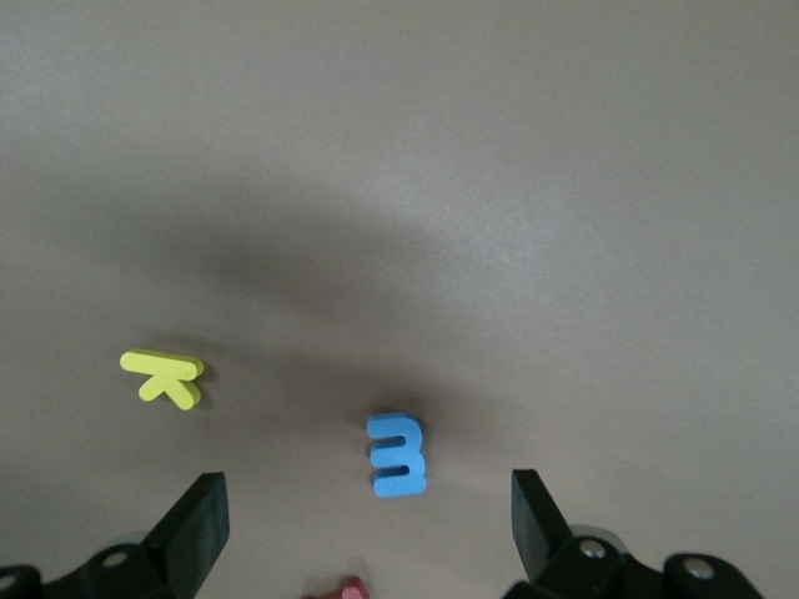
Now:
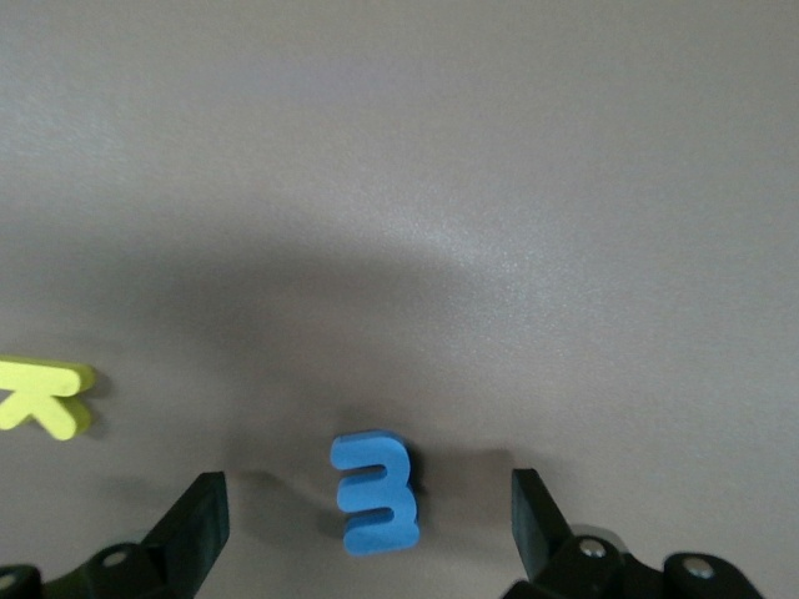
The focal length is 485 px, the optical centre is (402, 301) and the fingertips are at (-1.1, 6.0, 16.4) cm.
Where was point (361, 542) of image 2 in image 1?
[386, 488]
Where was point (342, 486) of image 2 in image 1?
[374, 449]
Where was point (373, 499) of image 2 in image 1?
[395, 459]
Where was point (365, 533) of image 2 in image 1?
[388, 482]
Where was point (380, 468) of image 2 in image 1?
[401, 439]
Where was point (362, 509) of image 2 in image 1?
[387, 466]
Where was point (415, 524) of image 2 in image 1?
[423, 477]
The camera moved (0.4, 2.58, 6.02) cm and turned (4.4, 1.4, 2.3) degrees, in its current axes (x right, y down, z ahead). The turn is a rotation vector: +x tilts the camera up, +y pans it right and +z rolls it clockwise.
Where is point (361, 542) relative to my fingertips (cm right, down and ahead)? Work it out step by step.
Same point in image 1: (386, 488)
Lens distortion: small
With the camera's turn undone = (386, 488) rotated by (-4.4, -1.4, -2.3) degrees = (382, 533)
Disparity in x = 382 − 361 = 21 px
Pixels from centre = 382 − 402 = -20 px
Depth = (focal length × move right − pixels from centre × move ahead) ÷ disparity = (485 × 0.4 − (-20) × 6.02) ÷ 21 = (194 − (-120.4)) ÷ 21 = 314.4 ÷ 21 = 15.0 cm
Right of the camera = (x − centre x) × depth ÷ focal length = (361 − 402) × 15.0 ÷ 485 = -1.3 cm
Down from the camera = (y − centre y) × depth ÷ focal length = (542 − 301) × 15.0 ÷ 485 = 7.5 cm
Offset = (right, down, depth) − fingertips = (-1.3, 7.5, 15.0) − (-1.1, 6.0, 16.4) = (-0.2, 1.5, -1.4) cm
Between the fingers? maybe
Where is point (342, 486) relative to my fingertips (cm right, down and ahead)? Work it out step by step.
Same point in image 1: (374, 449)
Lens distortion: small
With the camera's turn undone = (374, 449) rotated by (-4.4, -1.4, -2.3) degrees = (368, 492)
Disparity in x = 368 − 342 = 26 px
Pixels from centre = 368 − 402 = -34 px
Depth = (focal length × move right − pixels from centre × move ahead) ÷ disparity = (485 × 0.4 − (-34) × 6.02) ÷ 26 = (194 − (-204.68)) ÷ 26 = 398.68 ÷ 26 = 15.3 cm
Right of the camera = (x − centre x) × depth ÷ focal length = (342 − 402) × 15.3 ÷ 485 = -1.9 cm
Down from the camera = (y − centre y) × depth ÷ focal length = (486 − 301) × 15.3 ÷ 485 = 5.8 cm
Offset = (right, down, depth) − fingertips = (-1.9, 5.8, 15.3) − (-1.1, 6.0, 16.4) = (-0.8, -0.2, -1.1) cm
Between the fingers? yes
